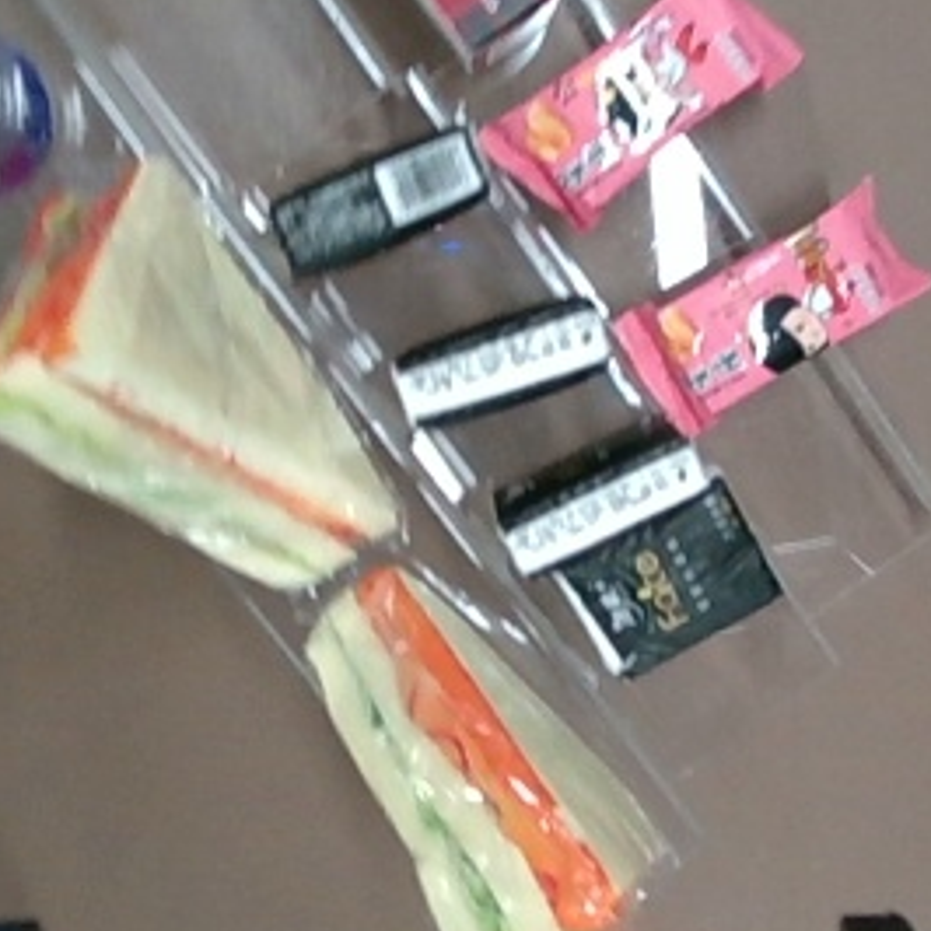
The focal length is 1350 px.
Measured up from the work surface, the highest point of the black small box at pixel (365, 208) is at 14.6 cm.
